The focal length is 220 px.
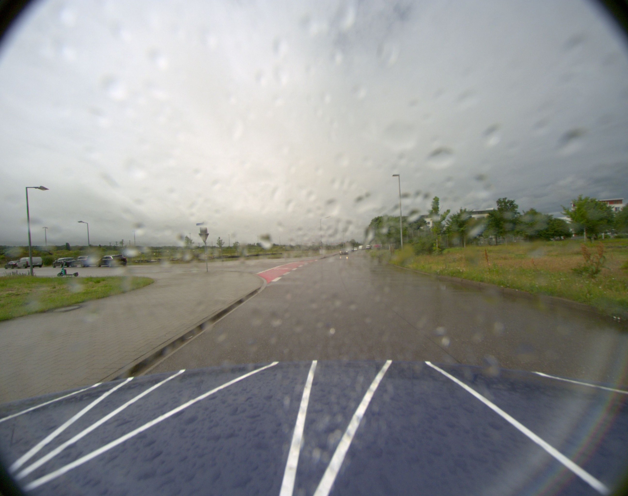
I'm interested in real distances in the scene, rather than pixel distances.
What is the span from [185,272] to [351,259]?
64.5 feet

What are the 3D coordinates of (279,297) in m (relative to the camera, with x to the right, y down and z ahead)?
(-1.26, 1.67, 7.81)

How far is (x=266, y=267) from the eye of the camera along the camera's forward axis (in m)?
20.0

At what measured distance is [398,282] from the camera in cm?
1029

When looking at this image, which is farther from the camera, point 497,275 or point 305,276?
point 305,276

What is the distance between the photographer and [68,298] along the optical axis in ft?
28.3

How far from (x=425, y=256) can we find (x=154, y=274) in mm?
23247

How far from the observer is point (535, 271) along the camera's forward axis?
8719 millimetres

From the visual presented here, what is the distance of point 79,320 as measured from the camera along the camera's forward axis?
5.31 metres

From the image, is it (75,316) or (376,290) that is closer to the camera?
(75,316)

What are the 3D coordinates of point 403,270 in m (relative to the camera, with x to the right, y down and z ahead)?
(6.44, 1.43, 16.09)

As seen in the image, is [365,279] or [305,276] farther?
[305,276]

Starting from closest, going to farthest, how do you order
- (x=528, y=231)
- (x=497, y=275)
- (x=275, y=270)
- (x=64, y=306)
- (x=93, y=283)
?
(x=64, y=306) < (x=497, y=275) < (x=93, y=283) < (x=275, y=270) < (x=528, y=231)

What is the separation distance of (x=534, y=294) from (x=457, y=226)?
2221 cm

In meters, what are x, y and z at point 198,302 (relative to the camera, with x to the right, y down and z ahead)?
(-3.65, 1.62, 6.89)

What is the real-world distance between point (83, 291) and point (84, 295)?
229 centimetres

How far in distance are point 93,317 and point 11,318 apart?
2.38 m

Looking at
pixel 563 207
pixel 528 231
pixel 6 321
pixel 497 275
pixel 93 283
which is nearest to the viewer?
pixel 6 321

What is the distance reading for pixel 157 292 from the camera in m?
8.90

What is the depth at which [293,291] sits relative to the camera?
888 centimetres

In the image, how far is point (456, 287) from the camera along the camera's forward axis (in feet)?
31.8

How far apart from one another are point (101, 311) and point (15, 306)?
14.1ft

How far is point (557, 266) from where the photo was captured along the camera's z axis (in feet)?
31.6
